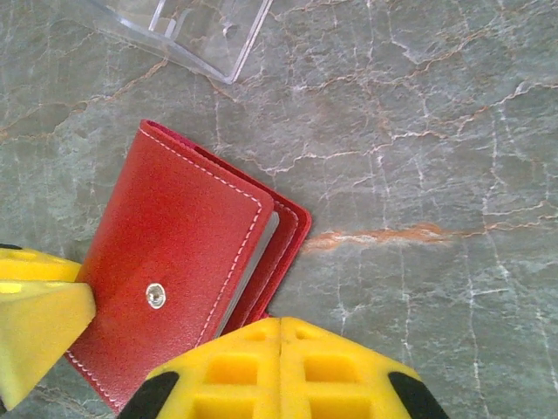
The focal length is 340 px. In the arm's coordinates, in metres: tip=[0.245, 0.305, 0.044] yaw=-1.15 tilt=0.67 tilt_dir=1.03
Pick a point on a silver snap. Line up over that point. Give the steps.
Silver snap: pixel (155, 296)
Going straight down, the gripper lands at: (317, 313)
Gap right in the picture ≈ -0.053 m
Gap up in the picture ≈ 0.005 m
Picture right, in the arm's axes = (cos(yaw), sin(yaw)) = (cos(-1.15), sin(-1.15)) = (0.408, -0.913)
Picture up, in the arm's axes = (-sin(yaw), cos(yaw)) = (0.913, 0.408)
Move = gap right · picture right + gap up · picture up = -0.053 · (0.408, -0.913) + 0.005 · (0.913, 0.408) = (-0.017, 0.050) m
Target = tip + move = (0.245, 0.305) + (-0.017, 0.050) = (0.228, 0.355) m
Distance to move = √((-0.017)² + 0.050²) = 0.053 m
Lined up before the move (within 0.02 m)? 0.053 ≥ 0.02, so no
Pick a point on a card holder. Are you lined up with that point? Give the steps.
Card holder: pixel (185, 220)
Going straight down, the gripper lands at: (317, 313)
Gap right in the picture ≈ -0.039 m
Gap up in the picture ≈ 0.031 m
Picture right, in the arm's axes = (cos(yaw), sin(yaw)) = (cos(-1.15), sin(-1.15)) = (0.408, -0.913)
Picture up, in the arm's axes = (-sin(yaw), cos(yaw)) = (0.913, 0.408)
Move = gap right · picture right + gap up · picture up = -0.039 · (0.408, -0.913) + 0.031 · (0.913, 0.408) = (0.012, 0.048) m
Target = tip + move = (0.245, 0.305) + (0.012, 0.048) = (0.257, 0.353) m
Distance to move = √(0.012² + 0.048²) = 0.049 m
Lined up (within 0.02 m)? 0.049 ≥ 0.02, so no
